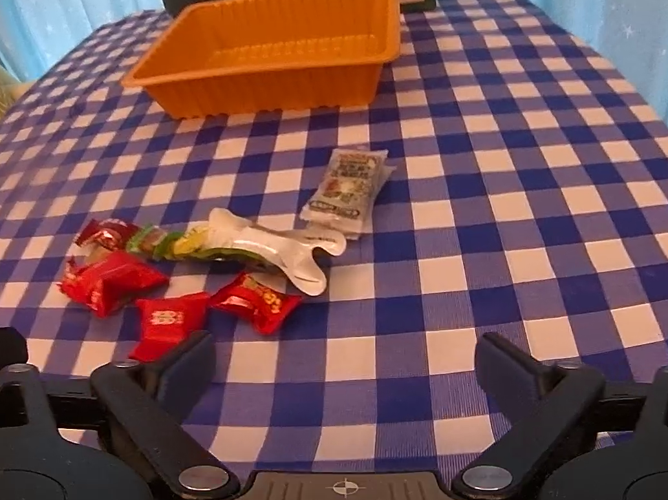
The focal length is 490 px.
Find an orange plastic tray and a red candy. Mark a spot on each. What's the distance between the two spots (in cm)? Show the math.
Orange plastic tray: at (315, 45), depth: about 56.1 cm
Red candy: at (247, 299), depth: about 27.8 cm
Gap across the image: about 26.1 cm
Depth gap = 56.1 - 27.8 = 28.3 cm
Distance = sqrt(gap across the image^2 + depth gap^2) = sqrt(26.1^2 + 28.3^2) = 38.5 cm
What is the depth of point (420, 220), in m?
0.330
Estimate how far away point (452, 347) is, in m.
0.254
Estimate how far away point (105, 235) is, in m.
0.344
